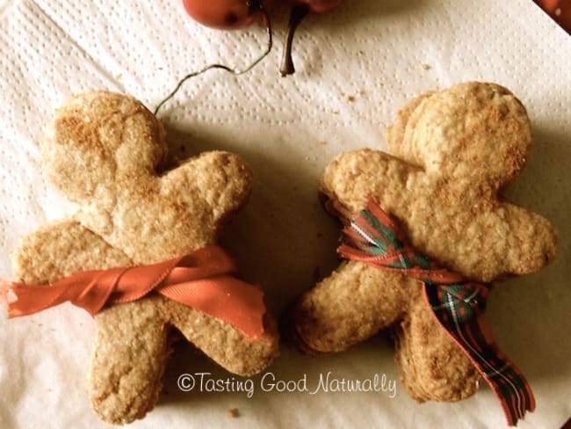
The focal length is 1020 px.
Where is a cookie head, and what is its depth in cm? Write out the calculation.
Pixel: (466, 134)
Opposite edges: (391, 130), (530, 135)
Span in pixels = sqrt((530 - 391)**2 + (135 - 130)**2) = 139 px
Actual span ~ 3.6 cm
Depth = focal length * actual span / span in pixels = 1020 * 3.6 / 139 = 26.4 cm
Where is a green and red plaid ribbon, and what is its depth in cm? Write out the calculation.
Pixel: (443, 301)
Opposite edges: (358, 212), (534, 407)
Span in pixels = sqrt((534 - 358)**2 + (407 - 212)**2) = 263 px
Actual span ~ 6.8 cm
Depth = focal length * actual span / span in pixels = 1020 * 6.8 / 263 = 26.4 cm
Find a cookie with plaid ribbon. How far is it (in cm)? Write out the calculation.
Pixel: (431, 243)
Opposite edges: (408, 390), (463, 84)
Span in pixels = sqrt((463 - 408)**2 + (390 - 84)**2) = 311 px
Actual span ~ 8.1 cm
Depth = focal length * actual span / span in pixels = 1020 * 8.1 / 311 = 26.6 cm
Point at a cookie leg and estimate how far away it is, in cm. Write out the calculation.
Pixel: (127, 360)
Opposite edges: (115, 423), (140, 300)
Span in pixels = sqrt((140 - 115)**2 + (423 - 300)**2) = 126 px
Actual span ~ 3.2 cm
Depth = focal length * actual span / span in pixels = 1020 * 3.2 / 126 = 25.9 cm
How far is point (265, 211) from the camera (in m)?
0.287
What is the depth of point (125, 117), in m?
0.259
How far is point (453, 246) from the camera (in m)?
0.263
